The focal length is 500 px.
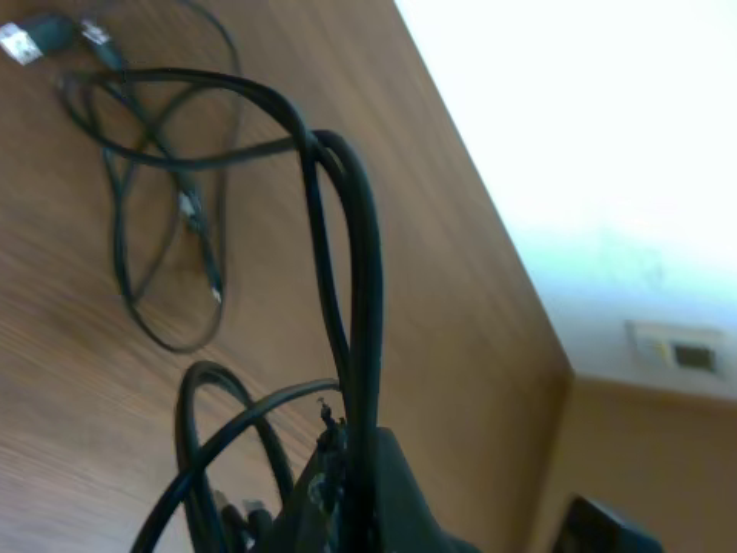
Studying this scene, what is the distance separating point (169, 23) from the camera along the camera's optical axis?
1.048 feet

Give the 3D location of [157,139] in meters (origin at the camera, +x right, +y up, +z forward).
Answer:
(-0.135, 0.088, 0.318)

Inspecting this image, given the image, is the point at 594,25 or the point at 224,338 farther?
the point at 594,25

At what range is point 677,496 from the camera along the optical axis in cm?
84.2

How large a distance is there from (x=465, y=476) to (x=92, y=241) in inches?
22.35

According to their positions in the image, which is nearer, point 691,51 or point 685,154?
point 691,51

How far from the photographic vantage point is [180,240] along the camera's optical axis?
0.33 metres

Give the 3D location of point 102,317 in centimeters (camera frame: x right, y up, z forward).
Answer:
(-15.9, -2.4, 29.7)

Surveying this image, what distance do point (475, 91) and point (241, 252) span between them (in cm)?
33.6

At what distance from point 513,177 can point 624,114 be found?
159 mm

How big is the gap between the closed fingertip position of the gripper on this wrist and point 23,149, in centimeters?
26.6

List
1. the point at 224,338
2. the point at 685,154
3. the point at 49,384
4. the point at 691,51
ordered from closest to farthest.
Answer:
the point at 49,384 < the point at 224,338 < the point at 691,51 < the point at 685,154

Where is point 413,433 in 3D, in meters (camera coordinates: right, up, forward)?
(0.052, -0.179, 0.568)

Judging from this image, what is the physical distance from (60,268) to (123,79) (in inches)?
4.68

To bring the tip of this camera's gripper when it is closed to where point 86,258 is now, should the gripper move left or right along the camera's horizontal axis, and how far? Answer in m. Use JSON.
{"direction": "left", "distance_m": 0.163}

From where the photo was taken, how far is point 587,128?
0.53 m

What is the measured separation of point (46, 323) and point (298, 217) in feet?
0.66

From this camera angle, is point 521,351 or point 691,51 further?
point 521,351

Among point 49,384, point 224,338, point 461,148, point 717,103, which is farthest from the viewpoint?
point 461,148

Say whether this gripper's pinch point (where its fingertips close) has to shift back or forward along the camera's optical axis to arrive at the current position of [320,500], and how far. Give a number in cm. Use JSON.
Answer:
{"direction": "back", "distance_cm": 3.0}

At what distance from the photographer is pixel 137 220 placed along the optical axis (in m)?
0.31

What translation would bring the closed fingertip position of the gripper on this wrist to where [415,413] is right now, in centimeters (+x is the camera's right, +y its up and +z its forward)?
(5.4, -12.3, 47.3)

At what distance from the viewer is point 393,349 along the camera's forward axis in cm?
53.1

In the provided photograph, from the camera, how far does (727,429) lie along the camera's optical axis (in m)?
0.87

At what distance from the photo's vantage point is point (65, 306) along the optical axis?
28.1cm

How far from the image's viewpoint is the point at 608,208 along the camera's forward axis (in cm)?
61.7

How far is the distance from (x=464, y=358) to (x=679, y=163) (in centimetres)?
33.2
